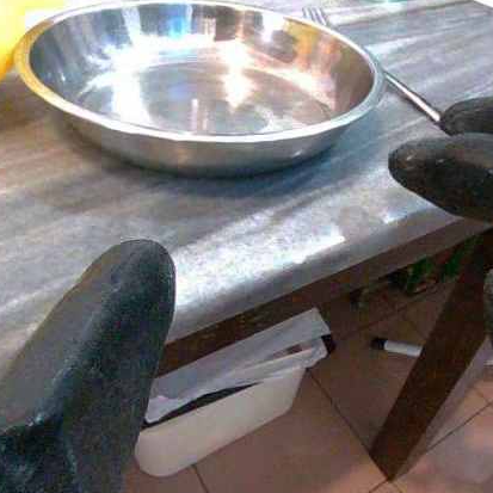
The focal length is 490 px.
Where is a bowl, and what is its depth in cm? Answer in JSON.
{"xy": [197, 79], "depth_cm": 26.3}
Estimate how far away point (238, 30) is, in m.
0.277
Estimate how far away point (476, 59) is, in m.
0.363
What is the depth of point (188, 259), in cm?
17.3
